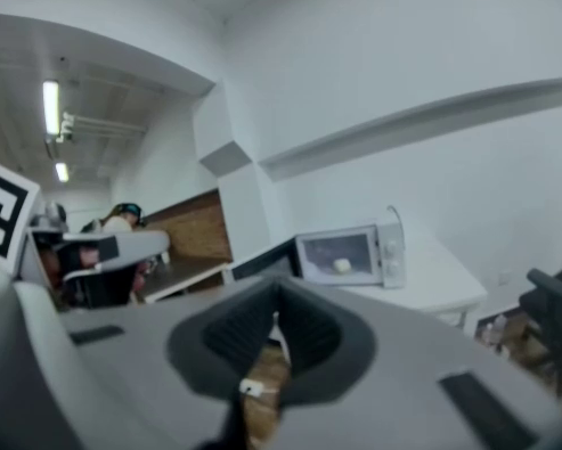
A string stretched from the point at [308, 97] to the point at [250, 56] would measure 70.5 cm.
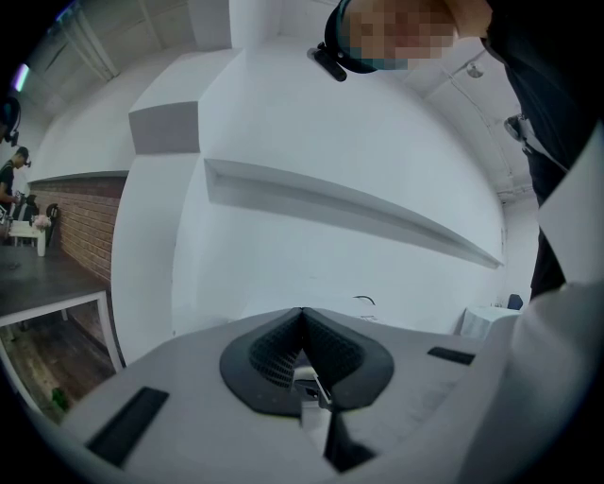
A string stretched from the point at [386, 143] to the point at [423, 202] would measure 39.1 cm.
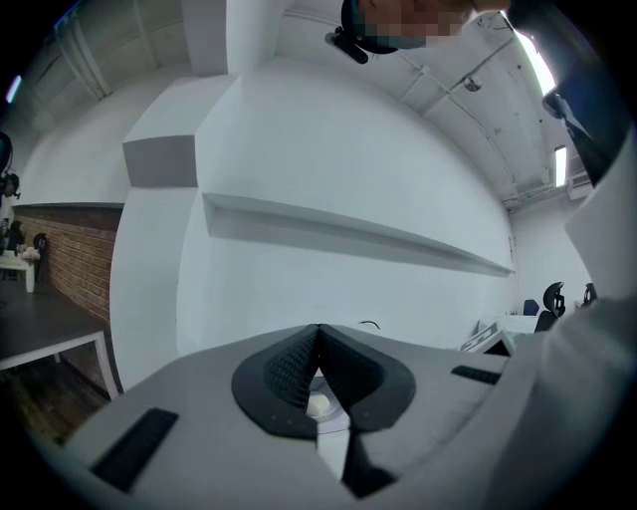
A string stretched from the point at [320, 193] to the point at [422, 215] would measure 62.5 cm.
